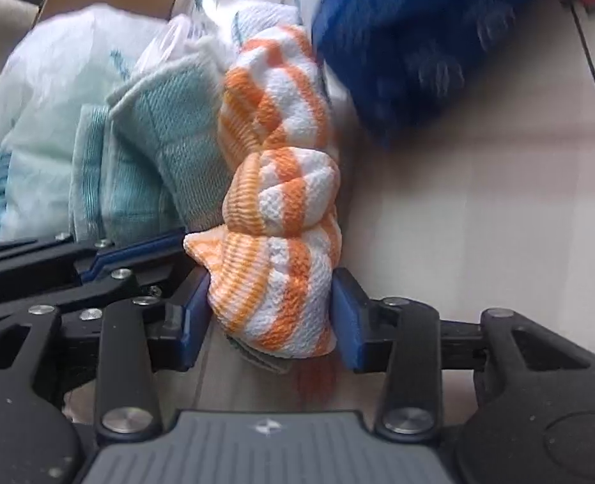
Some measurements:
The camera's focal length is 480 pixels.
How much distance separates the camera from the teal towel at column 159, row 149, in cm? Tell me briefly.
Looks like 17 cm.
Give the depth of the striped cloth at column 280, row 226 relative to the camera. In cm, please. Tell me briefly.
12 cm from the camera.
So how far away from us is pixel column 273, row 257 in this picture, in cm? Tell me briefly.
Close to 12 cm.
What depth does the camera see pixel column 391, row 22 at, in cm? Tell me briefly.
About 12 cm.
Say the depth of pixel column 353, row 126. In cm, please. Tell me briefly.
Pixel column 353, row 126 sits about 18 cm away.
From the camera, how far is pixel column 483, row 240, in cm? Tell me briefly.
The camera is 13 cm from pixel column 483, row 240.
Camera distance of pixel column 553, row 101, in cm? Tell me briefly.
I'd say 12 cm.
